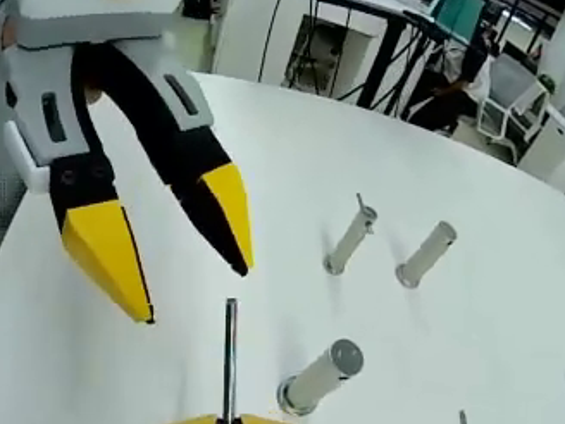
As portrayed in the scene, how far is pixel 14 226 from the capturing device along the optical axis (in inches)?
8.73

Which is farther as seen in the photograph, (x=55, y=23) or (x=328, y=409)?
(x=328, y=409)

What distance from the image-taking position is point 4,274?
0.192 m

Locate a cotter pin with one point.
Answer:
(231, 349)

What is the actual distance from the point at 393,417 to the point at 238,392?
112mm

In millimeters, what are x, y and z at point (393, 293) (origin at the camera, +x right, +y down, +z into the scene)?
(97, 66, 297)

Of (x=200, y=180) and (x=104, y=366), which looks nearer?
(x=200, y=180)

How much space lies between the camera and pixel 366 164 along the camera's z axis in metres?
0.435

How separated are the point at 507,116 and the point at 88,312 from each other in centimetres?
264.5

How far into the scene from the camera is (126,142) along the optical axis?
13.00 inches

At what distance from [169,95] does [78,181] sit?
6.5 centimetres

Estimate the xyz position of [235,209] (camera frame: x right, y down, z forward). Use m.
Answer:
(-0.021, -0.001, 0.160)

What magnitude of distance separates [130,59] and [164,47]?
0.073 ft

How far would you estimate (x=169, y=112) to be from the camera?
15.8cm

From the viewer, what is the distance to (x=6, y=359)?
0.509ft

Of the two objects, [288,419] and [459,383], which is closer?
[288,419]

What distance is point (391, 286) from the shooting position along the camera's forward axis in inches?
11.88

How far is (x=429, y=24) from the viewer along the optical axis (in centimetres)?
49.2
